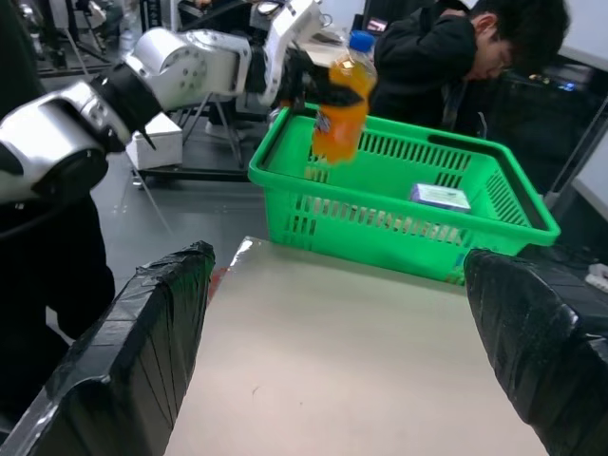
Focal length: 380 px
- The spot at pixel (480, 290) and the spot at pixel (316, 384): which one is nearer to the camera?
- The spot at pixel (480, 290)
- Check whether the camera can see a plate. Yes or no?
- No
- distance from camera to the spot at pixel (539, 403)?
- 70 mm
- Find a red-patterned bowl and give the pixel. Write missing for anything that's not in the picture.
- missing
